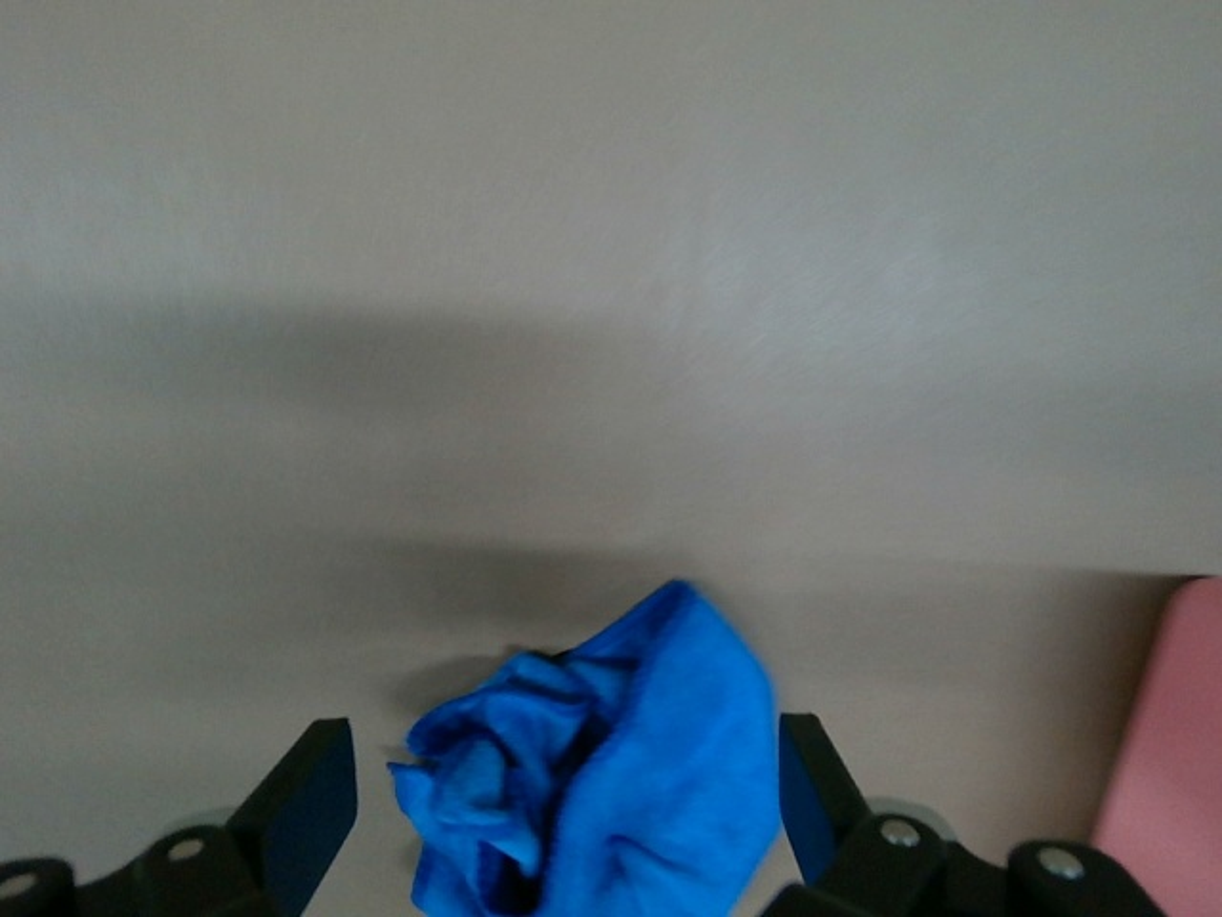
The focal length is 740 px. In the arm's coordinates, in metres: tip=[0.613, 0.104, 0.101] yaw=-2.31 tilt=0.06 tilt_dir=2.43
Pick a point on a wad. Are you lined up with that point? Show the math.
Wad: pixel (602, 774)
Going straight down, the gripper lands at: (582, 574)
Error right in the image ~ 0.006 m
Error up in the image ~ -0.060 m
Image right, in the arm's axes = (cos(yaw), sin(yaw)) = (cos(-2.31), sin(-2.31)) = (-0.674, -0.739)
Image up, in the arm's axes = (-sin(yaw), cos(yaw)) = (0.739, -0.674)
Move = error right * image right + error up * image up = 0.006 * (-0.674, -0.739) + (-0.060) * (0.739, -0.674) = (-0.048, 0.036) m
Target = tip + move = (0.613, 0.104) + (-0.048, 0.036) = (0.565, 0.140) m
Distance to move = sqrt((-0.048)**2 + 0.036**2) = 0.060 m
Lined up (within 0.02 m)? 0.060 >= 0.02, so no
